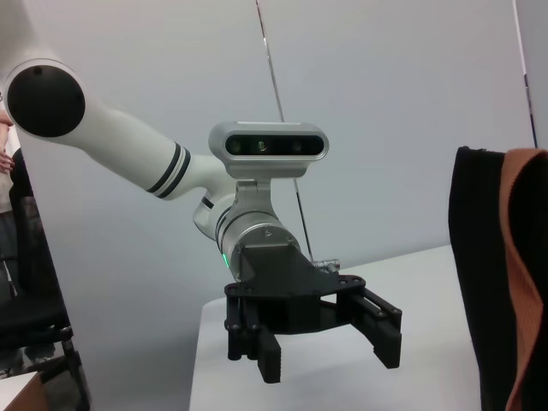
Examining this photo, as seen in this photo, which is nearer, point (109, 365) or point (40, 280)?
point (109, 365)

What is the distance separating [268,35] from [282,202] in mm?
268

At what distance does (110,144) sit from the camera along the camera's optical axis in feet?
1.59

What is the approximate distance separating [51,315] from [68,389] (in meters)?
0.36

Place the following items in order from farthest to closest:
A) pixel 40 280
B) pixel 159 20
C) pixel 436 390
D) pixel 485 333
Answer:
pixel 40 280 > pixel 159 20 > pixel 436 390 > pixel 485 333

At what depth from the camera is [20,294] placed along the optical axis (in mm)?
2511

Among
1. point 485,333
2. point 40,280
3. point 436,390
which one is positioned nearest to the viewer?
point 485,333

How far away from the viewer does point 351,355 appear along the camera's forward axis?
1.784 ft

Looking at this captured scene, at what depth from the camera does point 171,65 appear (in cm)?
82.0

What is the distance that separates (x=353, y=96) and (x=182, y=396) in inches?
22.67

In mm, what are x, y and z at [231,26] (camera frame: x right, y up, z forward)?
(-76, 284, 821)

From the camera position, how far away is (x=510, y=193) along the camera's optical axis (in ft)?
0.94

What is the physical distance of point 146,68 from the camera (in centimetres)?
81.7

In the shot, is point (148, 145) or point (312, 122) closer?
point (148, 145)

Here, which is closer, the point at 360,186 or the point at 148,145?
the point at 148,145

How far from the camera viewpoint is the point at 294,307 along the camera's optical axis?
1.092 feet

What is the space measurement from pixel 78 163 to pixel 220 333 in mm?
363

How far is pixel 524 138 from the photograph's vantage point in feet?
2.92

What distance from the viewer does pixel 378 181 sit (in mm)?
873

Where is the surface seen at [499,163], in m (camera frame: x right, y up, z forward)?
(0.125, 0.025, 0.297)

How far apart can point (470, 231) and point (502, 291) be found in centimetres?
4.0

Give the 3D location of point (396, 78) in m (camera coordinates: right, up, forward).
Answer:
(0.191, 0.211, 0.854)

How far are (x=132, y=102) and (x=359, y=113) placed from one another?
1.197ft
